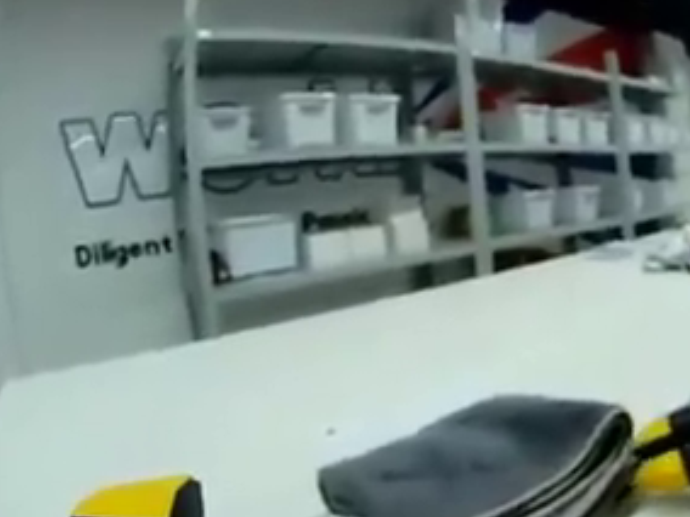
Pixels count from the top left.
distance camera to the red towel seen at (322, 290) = not in the image
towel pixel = (479, 489)
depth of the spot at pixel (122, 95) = 2.50 meters
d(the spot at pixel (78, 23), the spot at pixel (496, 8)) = 2.50 meters
